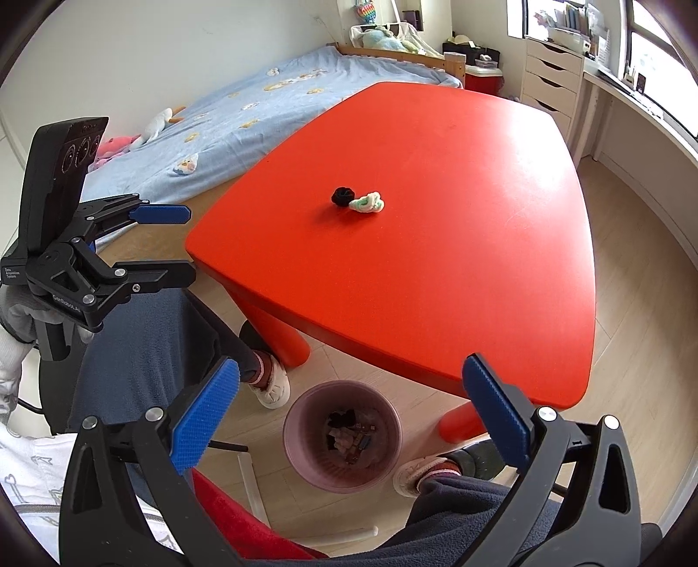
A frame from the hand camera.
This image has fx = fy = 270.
- The surface at column 214, row 151 and the surface at column 391, row 256: which of them is farther from the lens?
- the surface at column 214, row 151
- What is the range offset of the surface at column 230, row 264 behind the surface at column 558, row 349 (centimetres)?
- 11.2 cm
- Depth to the surface at column 434, row 76, please. (in centimetres)
- 74.7 cm
- Which is the far one, the surface at column 264, row 337 or the surface at column 331, row 242?
- the surface at column 264, row 337
- Calculate the distance from the surface at column 214, row 151 to the surface at column 558, row 349. (in centimetres)
- 83.6 cm
